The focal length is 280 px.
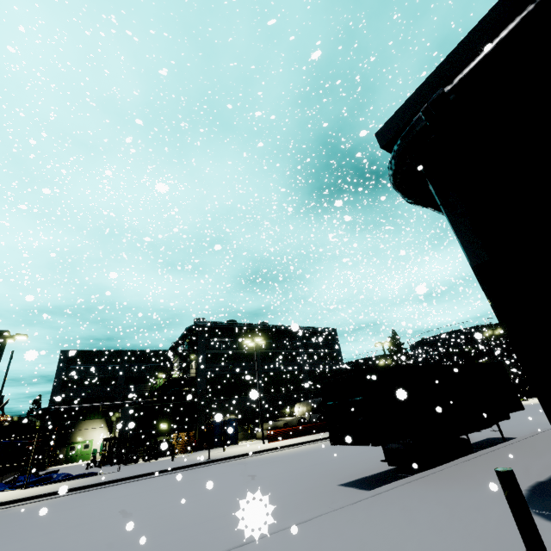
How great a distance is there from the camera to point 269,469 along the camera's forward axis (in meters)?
14.5

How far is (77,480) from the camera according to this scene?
18000 millimetres

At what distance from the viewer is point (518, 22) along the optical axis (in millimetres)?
5824

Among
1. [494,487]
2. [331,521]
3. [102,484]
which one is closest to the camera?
[494,487]

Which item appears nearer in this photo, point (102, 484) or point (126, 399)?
point (102, 484)

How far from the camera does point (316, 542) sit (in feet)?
16.7

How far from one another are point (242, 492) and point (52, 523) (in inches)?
266

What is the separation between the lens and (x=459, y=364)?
13031 mm

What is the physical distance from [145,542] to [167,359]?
4501 centimetres

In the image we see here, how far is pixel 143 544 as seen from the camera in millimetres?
6855

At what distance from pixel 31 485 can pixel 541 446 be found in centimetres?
2733

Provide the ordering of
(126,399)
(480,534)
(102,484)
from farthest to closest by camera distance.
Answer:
(126,399) → (102,484) → (480,534)

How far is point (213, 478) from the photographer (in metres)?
14.2

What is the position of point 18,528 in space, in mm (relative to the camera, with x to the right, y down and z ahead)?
(-9182, 9029, 9844)

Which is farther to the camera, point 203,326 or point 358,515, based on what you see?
point 203,326

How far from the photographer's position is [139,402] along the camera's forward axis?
42.3 meters

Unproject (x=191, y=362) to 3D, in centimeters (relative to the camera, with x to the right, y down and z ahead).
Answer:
(-1155, 1190, 3791)

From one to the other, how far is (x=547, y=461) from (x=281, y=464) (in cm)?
1176

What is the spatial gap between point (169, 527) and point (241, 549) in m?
4.07

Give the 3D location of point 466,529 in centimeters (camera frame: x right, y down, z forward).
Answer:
(334, 445, 483)

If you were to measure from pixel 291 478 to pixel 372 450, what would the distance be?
6.62 metres

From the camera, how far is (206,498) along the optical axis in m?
10.4

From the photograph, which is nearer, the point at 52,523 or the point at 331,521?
the point at 331,521
